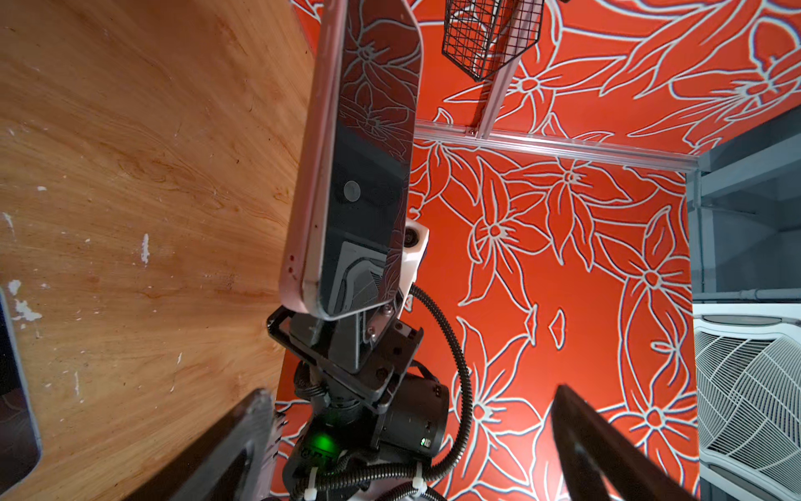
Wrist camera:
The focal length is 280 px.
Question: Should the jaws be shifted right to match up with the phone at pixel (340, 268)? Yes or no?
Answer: No

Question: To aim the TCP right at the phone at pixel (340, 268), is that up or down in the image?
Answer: Up

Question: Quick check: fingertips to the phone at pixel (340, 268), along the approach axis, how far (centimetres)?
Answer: 4cm

